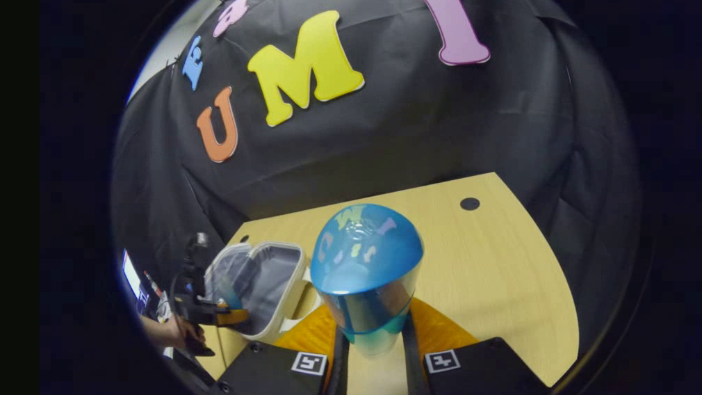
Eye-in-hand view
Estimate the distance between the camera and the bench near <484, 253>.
40.0 centimeters

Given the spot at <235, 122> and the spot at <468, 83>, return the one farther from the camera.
the spot at <235, 122>

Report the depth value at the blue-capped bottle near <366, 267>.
6.7 centimeters

